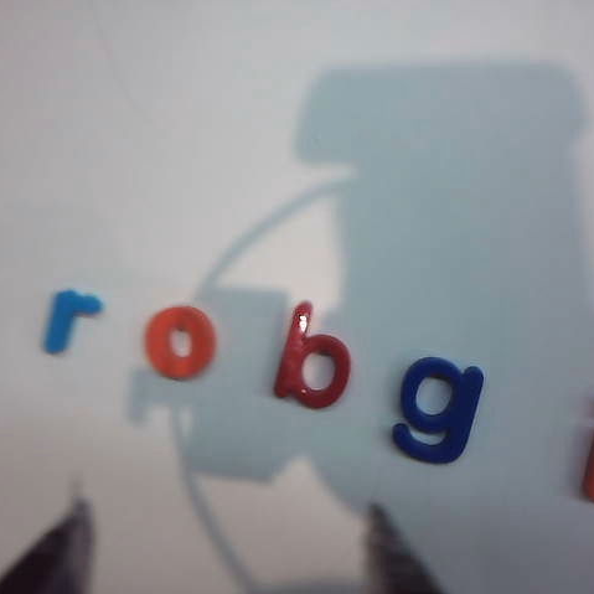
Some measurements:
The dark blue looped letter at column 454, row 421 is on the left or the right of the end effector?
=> right
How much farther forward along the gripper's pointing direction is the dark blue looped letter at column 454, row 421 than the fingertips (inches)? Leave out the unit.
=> 2.7
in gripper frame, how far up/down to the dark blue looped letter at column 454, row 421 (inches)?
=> 1.7 down
